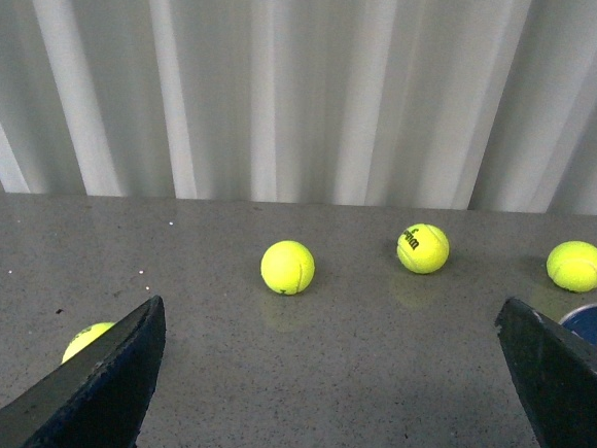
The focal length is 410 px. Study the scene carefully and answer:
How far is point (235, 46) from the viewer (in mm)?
602

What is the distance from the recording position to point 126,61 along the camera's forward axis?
612mm

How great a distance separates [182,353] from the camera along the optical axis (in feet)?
1.411

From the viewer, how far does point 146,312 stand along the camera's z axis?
3.55 inches

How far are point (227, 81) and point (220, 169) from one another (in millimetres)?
152

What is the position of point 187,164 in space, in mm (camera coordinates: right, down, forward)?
(-187, -100, 690)

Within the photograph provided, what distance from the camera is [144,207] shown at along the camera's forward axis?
68.8 cm

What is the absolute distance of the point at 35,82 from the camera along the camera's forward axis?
0.639 meters

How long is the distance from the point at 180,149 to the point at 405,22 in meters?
0.393

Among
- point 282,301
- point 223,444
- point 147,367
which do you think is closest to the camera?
point 147,367

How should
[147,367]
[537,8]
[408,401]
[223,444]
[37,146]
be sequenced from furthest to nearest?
[37,146] → [537,8] → [408,401] → [223,444] → [147,367]

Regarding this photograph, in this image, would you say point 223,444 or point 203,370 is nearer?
point 223,444

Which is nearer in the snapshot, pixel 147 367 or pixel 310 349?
pixel 147 367

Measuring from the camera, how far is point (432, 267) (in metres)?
0.558

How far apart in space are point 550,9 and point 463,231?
1.117ft

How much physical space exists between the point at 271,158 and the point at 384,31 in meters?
0.256

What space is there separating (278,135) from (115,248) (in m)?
0.301

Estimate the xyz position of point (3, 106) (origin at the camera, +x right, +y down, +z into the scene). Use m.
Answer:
(-0.465, -0.185, 0.635)

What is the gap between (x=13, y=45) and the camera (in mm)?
606

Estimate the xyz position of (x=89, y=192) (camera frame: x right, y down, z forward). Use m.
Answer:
(-0.373, -0.057, 0.722)

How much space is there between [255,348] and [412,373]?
0.549ft

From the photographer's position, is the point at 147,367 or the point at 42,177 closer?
the point at 147,367

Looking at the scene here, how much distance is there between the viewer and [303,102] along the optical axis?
0.642m
